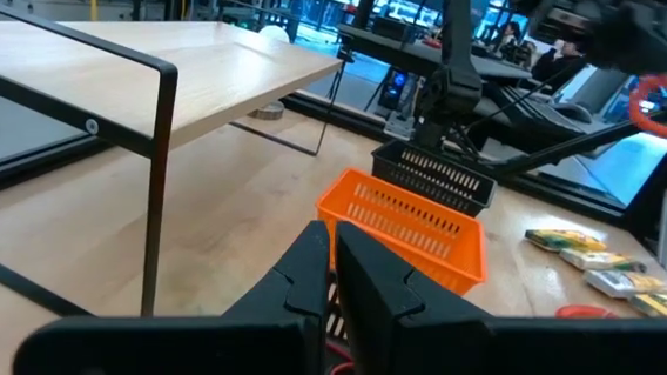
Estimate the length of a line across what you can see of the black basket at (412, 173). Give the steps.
Actual size ~ 16.4 cm
Edge pixels: (373, 151), (489, 201)
Size in pixels = sqrt((489 - 373)**2 + (201 - 151)**2) = 126 px
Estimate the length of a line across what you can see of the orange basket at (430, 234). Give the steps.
Actual size ~ 15.7 cm
Edge pixels: (319, 213), (484, 248)
Size in pixels = sqrt((484 - 319)**2 + (248 - 213)**2) = 169 px
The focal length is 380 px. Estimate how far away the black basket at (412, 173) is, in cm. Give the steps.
Distance from the camera = focal length * actual size / size in pixels = 380 * 16.4 / 126 = 49.5 cm
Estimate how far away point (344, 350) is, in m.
0.271
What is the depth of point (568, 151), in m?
0.661
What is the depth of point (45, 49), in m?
0.247
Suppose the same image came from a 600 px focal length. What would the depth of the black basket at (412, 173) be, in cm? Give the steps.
Distance from the camera = focal length * actual size / size in pixels = 600 * 16.4 / 126 = 78.1 cm
